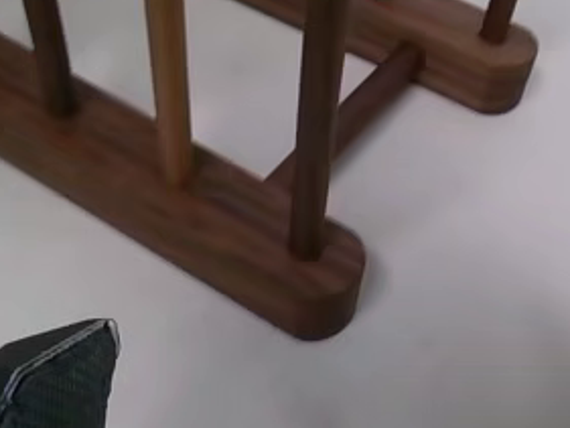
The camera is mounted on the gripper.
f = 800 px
### What's the depth to the surface at [321, 187]? Roughly is fine.
Approx. 17 centimeters

### What's the depth to the surface at [262, 49]? Roughly is fine.
Approx. 26 centimeters

### What's the depth to the surface at [398, 201]? Roughly is fine.
Approx. 22 centimeters

### What's the depth to the surface at [506, 291]? Roughly is fine.
Approx. 20 centimeters

### What's the depth to the surface at [526, 420]? Roughly is fine.
Approx. 17 centimeters

### What's the depth to the surface at [15, 181]? Roughly is fine.
Approx. 22 centimeters

### Would you say the surface at [256, 418] lies more than 40 centimeters from where the camera is? Yes or no?
No

